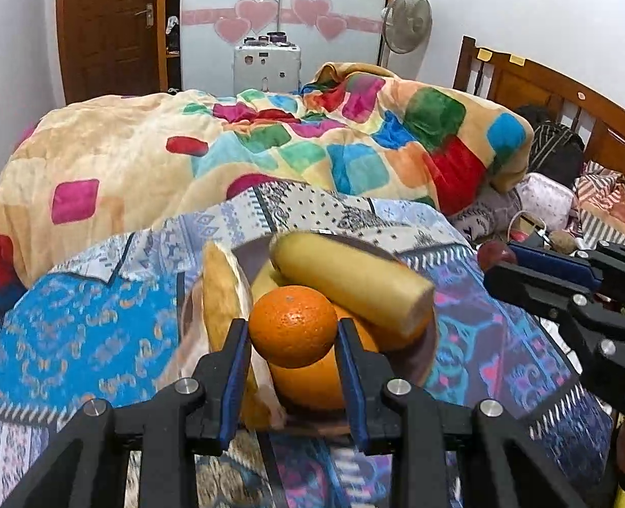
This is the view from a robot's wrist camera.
The estimated depth of the point at x=468, y=316 from the camera is 26.1 centimeters.
The point at x=255, y=185 is at a depth of 41.9 centimeters.
The distance between the lens and the point at x=474, y=293 is 28.3 centimeters.
In this image, the depth of the point at x=505, y=153 is roughly 54.3 centimeters.
Looking at the point at x=386, y=266 and the point at x=480, y=472, the one further back is the point at x=386, y=266.
The range from the camera to the point at x=395, y=86 is 71.6 centimeters.
